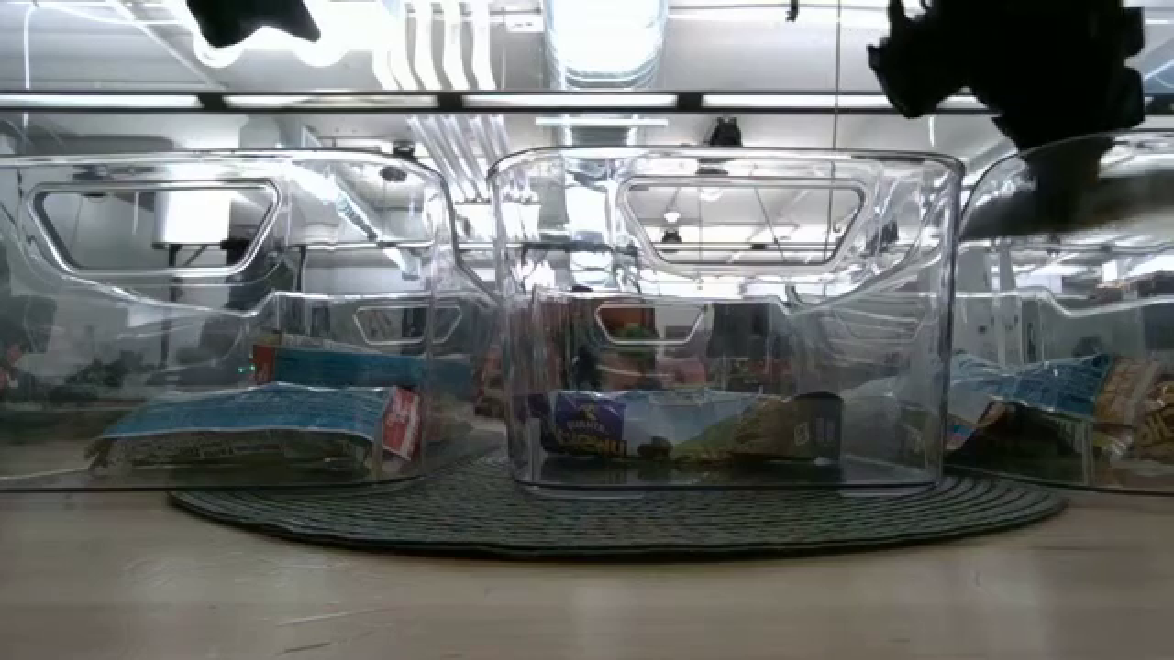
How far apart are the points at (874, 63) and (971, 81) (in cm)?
6.0
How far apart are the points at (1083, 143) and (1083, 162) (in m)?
0.008
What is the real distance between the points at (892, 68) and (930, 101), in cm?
4.6
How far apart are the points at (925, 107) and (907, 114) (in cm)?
1.2
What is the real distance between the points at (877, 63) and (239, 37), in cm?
51.7
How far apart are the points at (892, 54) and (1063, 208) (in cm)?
11.8
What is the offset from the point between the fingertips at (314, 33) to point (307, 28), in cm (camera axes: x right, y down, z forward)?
-0.3, -0.1, -0.7
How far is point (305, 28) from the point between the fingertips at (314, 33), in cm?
0.8
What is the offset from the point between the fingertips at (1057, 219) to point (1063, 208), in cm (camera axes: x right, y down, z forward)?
-0.6, -0.3, -1.1
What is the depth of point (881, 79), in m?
0.34
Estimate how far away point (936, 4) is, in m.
0.26
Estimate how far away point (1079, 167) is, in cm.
27.9
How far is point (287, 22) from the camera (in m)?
0.46
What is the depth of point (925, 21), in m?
0.31
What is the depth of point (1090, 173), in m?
0.30
